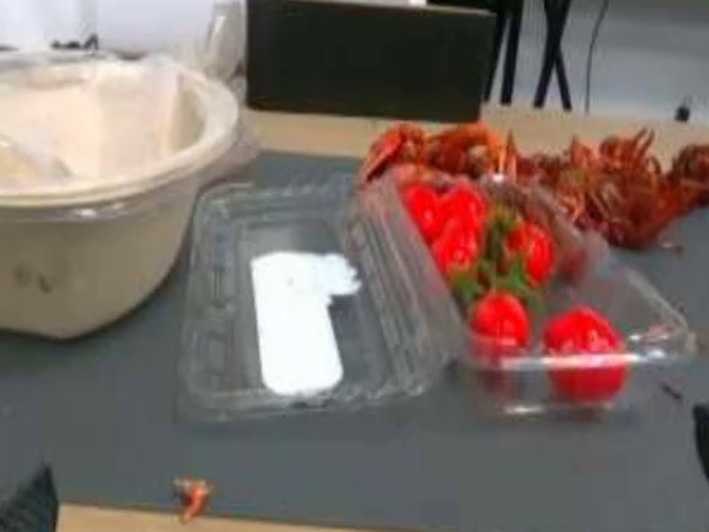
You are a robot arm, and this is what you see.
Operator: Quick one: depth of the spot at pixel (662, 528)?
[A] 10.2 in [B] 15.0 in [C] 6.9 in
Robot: [A]
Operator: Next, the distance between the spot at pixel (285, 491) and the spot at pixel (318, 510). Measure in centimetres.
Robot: 1.5 cm.
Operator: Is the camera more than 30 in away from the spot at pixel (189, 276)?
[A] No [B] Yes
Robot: [A]
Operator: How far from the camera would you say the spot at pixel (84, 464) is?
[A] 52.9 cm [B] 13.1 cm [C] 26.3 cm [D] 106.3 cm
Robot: [C]
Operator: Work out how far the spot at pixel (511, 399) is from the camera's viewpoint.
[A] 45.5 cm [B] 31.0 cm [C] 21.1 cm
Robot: [B]
